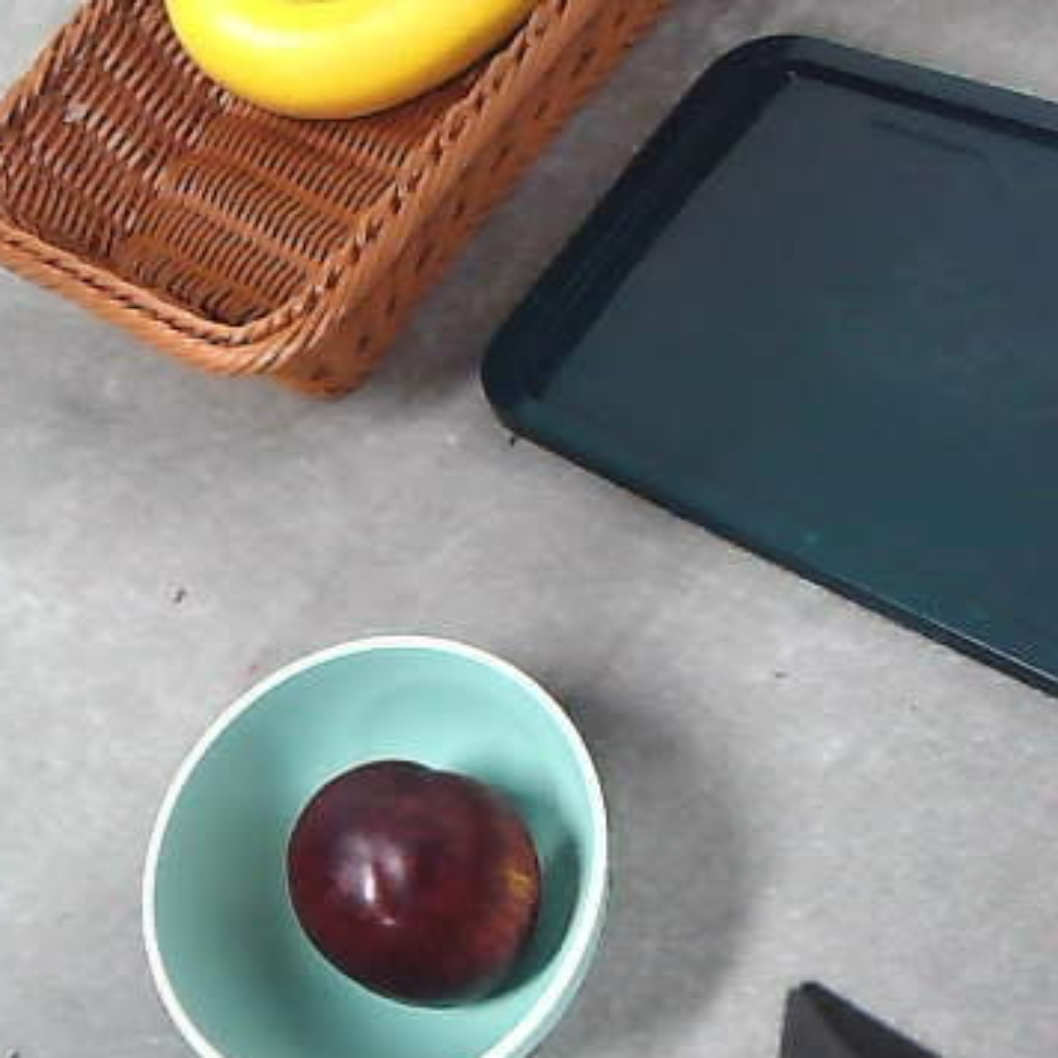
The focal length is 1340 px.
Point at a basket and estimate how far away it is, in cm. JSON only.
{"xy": [203, 209], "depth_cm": 50.8}
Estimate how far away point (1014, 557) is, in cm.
34.8
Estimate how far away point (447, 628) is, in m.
0.407
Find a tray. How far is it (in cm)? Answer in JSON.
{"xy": [943, 358], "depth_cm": 37.8}
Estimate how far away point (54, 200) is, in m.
0.505
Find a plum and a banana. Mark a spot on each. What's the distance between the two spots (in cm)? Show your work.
Plum: at (414, 881), depth ≈ 31.3 cm
Banana: at (334, 46), depth ≈ 45.7 cm
Gap in the image plane ≈ 26.6 cm
Depth gap = 45.7 − 31.3 = 14.4 cm
Straight-line distance = √(gap in the image plane² + depth gap²) = √(26.6² + 14.4²) = 30.2 cm
